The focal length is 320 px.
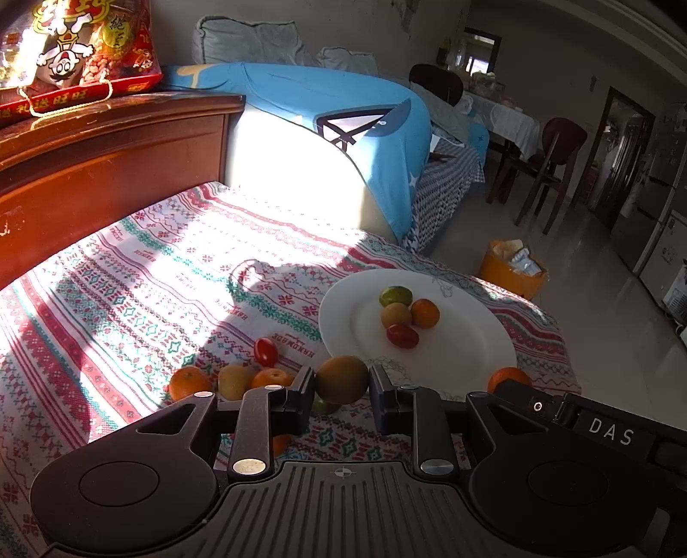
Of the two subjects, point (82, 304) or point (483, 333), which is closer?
point (82, 304)

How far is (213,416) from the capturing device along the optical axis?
0.086 m

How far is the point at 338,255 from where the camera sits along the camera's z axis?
0.399 m

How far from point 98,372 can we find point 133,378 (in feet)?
0.108

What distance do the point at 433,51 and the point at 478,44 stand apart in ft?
6.358

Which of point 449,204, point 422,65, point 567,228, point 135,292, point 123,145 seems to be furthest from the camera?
point 567,228

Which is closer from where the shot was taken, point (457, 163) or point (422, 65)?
point (457, 163)

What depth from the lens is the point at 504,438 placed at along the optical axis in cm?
6.6

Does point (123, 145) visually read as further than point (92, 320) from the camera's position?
Yes

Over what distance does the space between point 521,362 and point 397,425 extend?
10.88 inches

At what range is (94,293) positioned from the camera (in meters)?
0.249

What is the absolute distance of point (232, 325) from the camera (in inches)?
10.72

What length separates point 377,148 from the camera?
39.4 centimetres

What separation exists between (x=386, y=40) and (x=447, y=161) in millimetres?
1024

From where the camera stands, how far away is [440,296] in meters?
0.365

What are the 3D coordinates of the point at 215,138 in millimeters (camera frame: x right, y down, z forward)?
(-209, -257, 444)

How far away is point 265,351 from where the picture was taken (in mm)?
247

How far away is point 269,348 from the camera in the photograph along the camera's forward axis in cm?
24.9

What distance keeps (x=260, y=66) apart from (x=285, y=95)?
0.088 m

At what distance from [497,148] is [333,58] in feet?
7.771

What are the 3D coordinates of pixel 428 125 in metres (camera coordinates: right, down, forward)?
(0.112, -0.231, 0.377)

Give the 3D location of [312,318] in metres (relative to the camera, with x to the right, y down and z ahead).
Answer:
(-0.031, 0.021, 0.307)

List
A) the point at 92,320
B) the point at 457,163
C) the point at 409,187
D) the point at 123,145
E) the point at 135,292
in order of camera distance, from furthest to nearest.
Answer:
the point at 457,163 > the point at 409,187 > the point at 123,145 > the point at 135,292 > the point at 92,320
